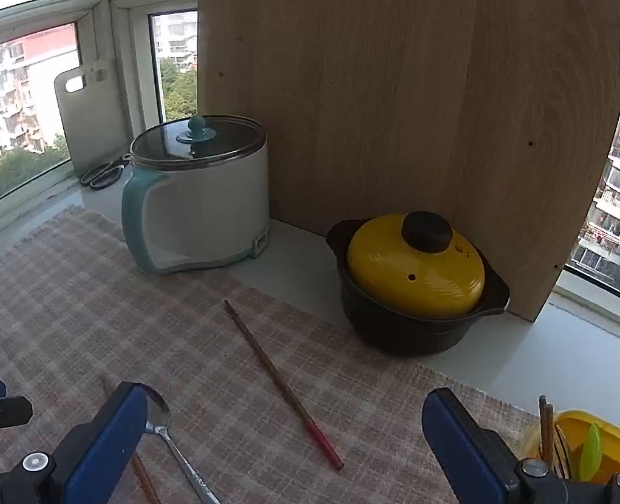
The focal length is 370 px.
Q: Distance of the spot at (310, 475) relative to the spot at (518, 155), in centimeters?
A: approx. 37.5 cm
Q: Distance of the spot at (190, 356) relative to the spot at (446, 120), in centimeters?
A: approx. 37.0 cm
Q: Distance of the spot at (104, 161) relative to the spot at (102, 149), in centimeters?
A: approx. 2.8 cm
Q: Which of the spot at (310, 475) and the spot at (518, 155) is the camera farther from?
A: the spot at (518, 155)
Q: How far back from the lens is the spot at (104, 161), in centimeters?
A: approx. 70.9 cm
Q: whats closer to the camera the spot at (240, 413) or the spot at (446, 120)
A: the spot at (240, 413)
